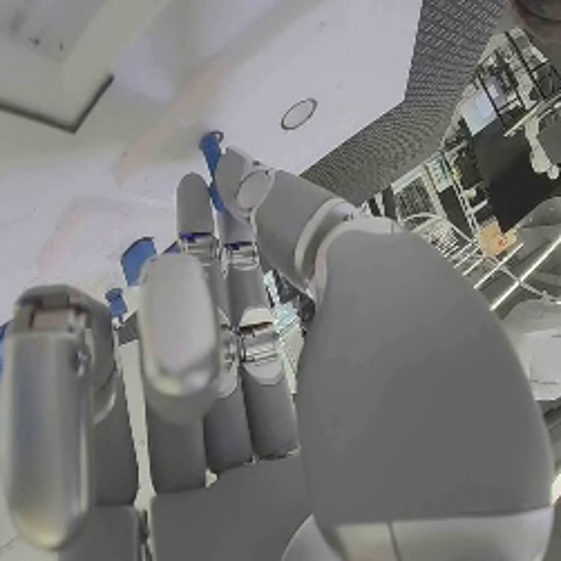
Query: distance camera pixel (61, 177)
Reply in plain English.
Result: From the lens, pixel (61, 177) is about 100 millimetres away.
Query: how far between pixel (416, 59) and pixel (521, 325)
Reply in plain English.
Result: distance from pixel (416, 59) to pixel (521, 325) is roughly 342 millimetres
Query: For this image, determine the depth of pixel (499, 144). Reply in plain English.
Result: From the lens, pixel (499, 144) is about 2268 millimetres away.
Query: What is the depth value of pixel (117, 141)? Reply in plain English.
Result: The estimated depth of pixel (117, 141) from the camera is 104 millimetres.
